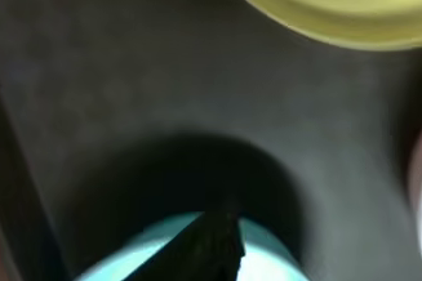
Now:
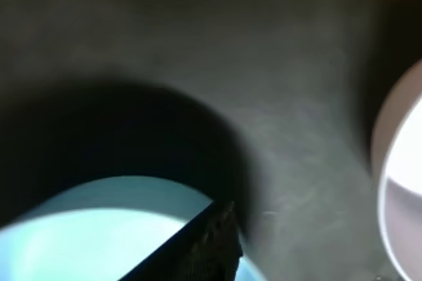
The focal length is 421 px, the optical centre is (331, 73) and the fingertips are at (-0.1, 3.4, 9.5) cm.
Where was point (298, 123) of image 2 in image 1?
[344, 165]
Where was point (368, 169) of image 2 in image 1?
[407, 206]
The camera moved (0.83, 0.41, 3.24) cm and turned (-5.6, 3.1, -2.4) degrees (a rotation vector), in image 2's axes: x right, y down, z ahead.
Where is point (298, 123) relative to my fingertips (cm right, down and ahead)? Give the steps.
In image 1: (344, 165)
Lens distortion: small
Corrected for the turn = (344, 165) rotated by (5.6, -3.1, 2.4) degrees = (318, 123)
Shift in x = 318 - 298 = 20 px
Pixels from centre = 318 - 331 = -13 px
Depth = (focal length × move right - pixels from centre × move ahead) / shift = (421 × 0.83 - (-13) × 3.24) / 20 = (349.43 - (-42.12)) / 20 = 391.55 / 20 = 19.6 cm
Right of the camera = (x - centre x) × depth / focal length = (298 - 331) × 19.6 / 421 = -1.5 cm
Down from the camera = (y - centre y) × depth / focal length = (123 - 73) × 19.6 / 421 = 2.3 cm
Offset = (right, down, depth) - fingertips = (-1.5, 2.3, 19.6) - (-0.1, 3.4, 9.5) = (-1.4, -1.1, 10.1) cm
Between the fingers? no
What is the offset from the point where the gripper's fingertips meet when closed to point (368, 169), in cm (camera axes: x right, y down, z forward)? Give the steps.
In image 1: (407, 206)
Lens distortion: small
Corrected for the turn = (407, 206) rotated by (5.6, -3.1, 2.4) degrees = (377, 164)
Shift in x = 377 - 368 = 9 px, too small to triangulate
Estimated depth ≈ 20.0 cm
Right of the camera = (x - centre x) × depth / focal length = (368 - 331) × 20.0 / 421 = 1.8 cm
Down from the camera = (y - centre y) × depth / focal length = (169 - 73) × 20.0 / 421 = 4.6 cm
Offset = (right, down, depth) - fingertips = (1.8, 4.6, 20.0) - (-0.1, 3.4, 9.5) = (1.9, 1.2, 10.5) cm
Between the fingers? no
